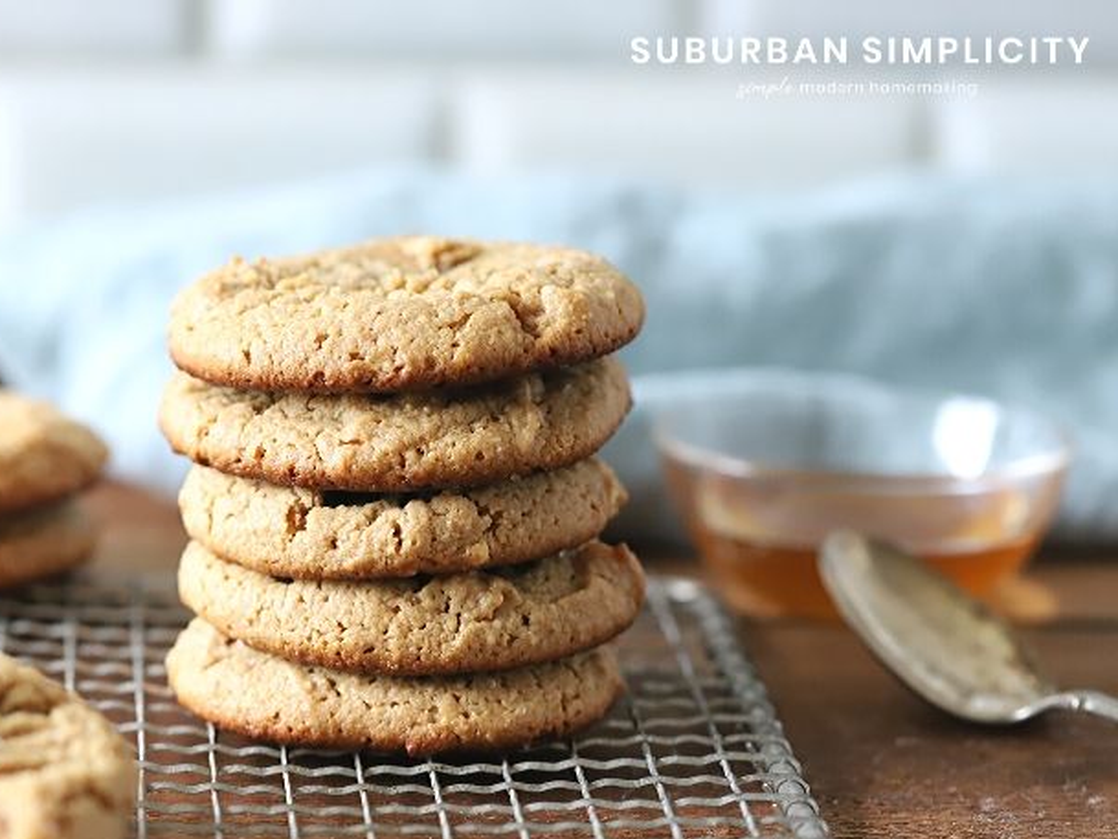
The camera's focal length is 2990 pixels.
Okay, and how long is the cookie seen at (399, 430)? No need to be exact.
Around 7 centimeters, longest side.
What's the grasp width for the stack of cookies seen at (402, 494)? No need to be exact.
8 centimeters or so.
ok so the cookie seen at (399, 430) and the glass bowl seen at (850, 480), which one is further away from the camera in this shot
The glass bowl is the farther one.
